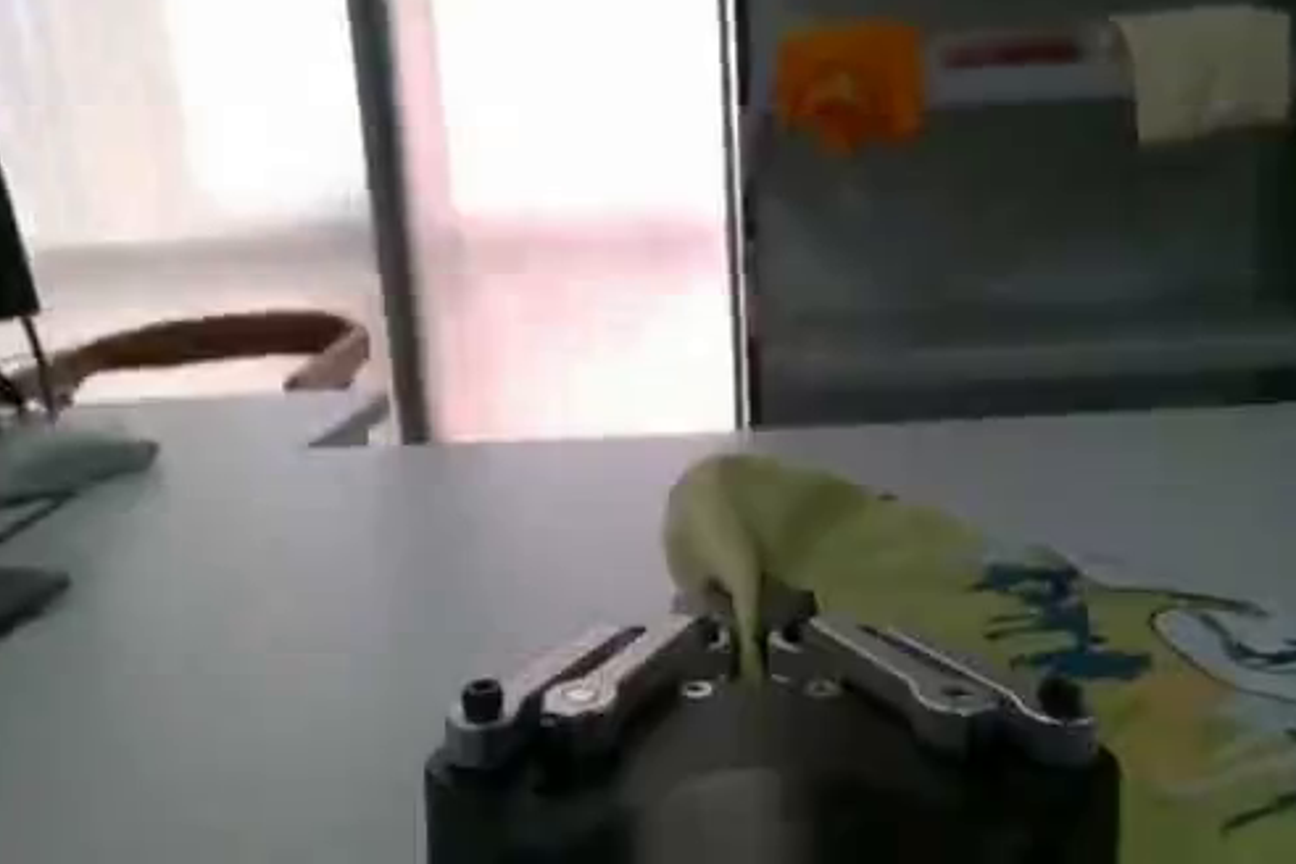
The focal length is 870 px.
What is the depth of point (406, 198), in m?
1.762
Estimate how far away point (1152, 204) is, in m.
1.478
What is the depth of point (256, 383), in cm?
179.8
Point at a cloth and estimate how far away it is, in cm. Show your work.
Pixel: (1205, 54)
Opposite edges: (1133, 81), (1290, 61)
Span in the image = sqrt((1290 - 1133)^2 + (81 - 61)^2) = 158 px
Physical span ≈ 19.7 cm
Depth = focal length * physical span / span in the image = 870 * 19.7 / 158 = 108.5 cm
